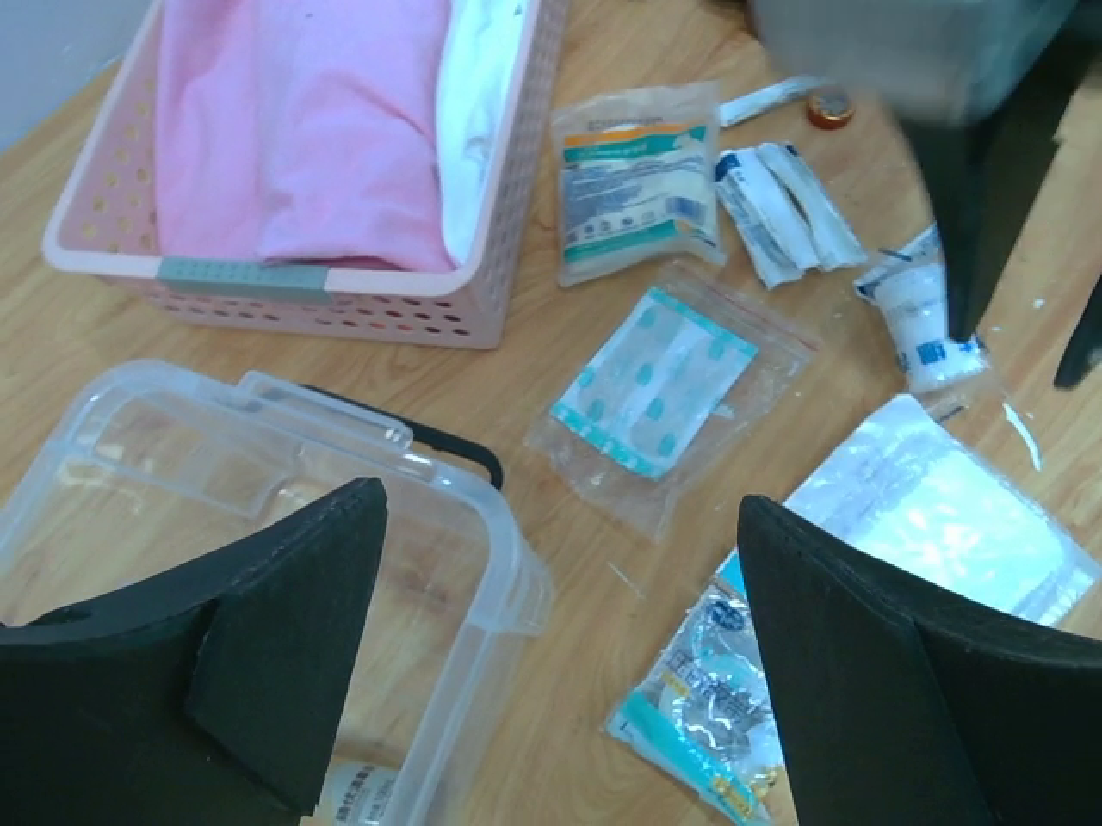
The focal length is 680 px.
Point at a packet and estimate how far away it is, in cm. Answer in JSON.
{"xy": [637, 150], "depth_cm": 36.8}
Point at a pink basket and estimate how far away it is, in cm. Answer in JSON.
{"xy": [100, 233], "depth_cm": 32.9}
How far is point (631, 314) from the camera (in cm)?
35.0
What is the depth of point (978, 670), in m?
0.063
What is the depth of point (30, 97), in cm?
44.1
